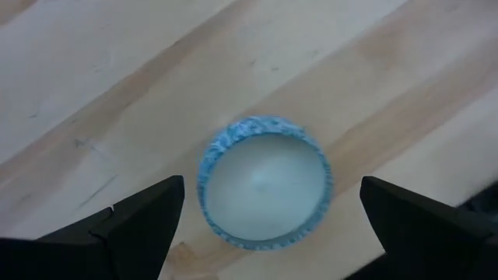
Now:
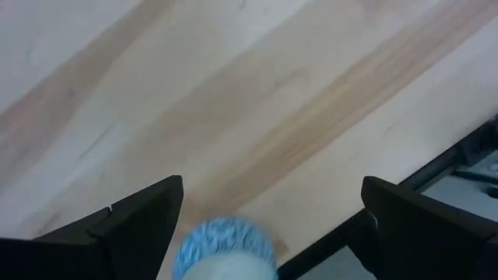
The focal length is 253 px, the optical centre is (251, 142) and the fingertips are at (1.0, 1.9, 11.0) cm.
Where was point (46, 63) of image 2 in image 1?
[54, 116]
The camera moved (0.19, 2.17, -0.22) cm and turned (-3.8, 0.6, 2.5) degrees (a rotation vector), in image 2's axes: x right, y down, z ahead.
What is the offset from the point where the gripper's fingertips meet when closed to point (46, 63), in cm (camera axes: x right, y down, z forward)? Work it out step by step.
Match in image 1: (54, 116)
Lens distortion: small
Corrected for the turn = (54, 116) rotated by (3.8, -0.6, -2.5) degrees = (47, 107)
Parallax in y = 107 − 63 = 44 px
Pixels from centre = 107 − 142 = -35 px
Depth = (focal length × move down − pixels from centre × move ahead) / parallax = (253 × 2.17 − (-35) × (-0.22)) / 44 = (549.01 − 7.7) / 44 = 541.31 / 44 = 12.3 cm
Right of the camera = (x − centre x) × depth / focal length = (46 − 251) × 12.3 / 253 = -10.0 cm
Down from the camera = (y − centre y) × depth / focal length = (63 − 142) × 12.3 / 253 = -3.8 cm
Offset = (right, down, depth) − fingertips = (-10.0, -3.8, 12.3) − (1.0, 1.9, 11.0) = (-11.0, -5.7, 1.3) cm
Would the fingertips close on that exact spot? no
